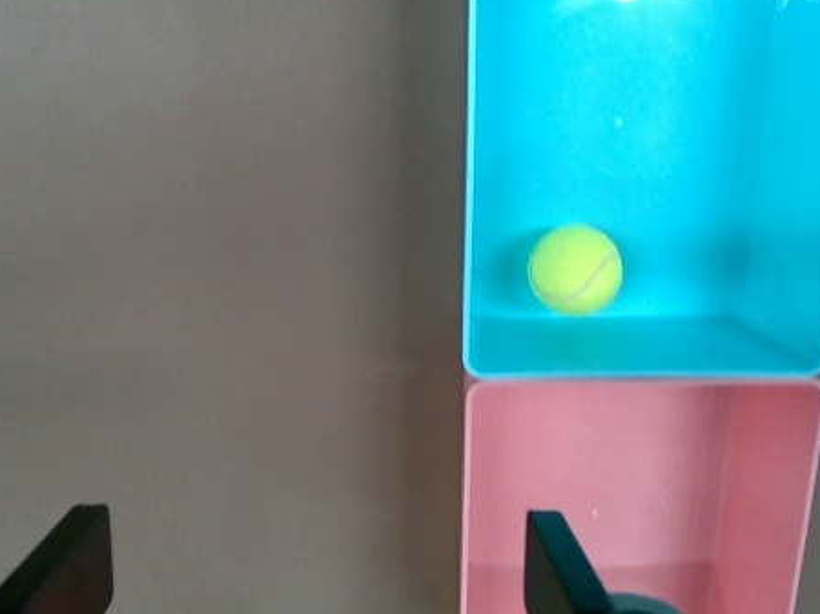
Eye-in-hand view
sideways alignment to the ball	15.6 cm right
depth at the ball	49.0 cm
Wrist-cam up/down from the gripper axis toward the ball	up
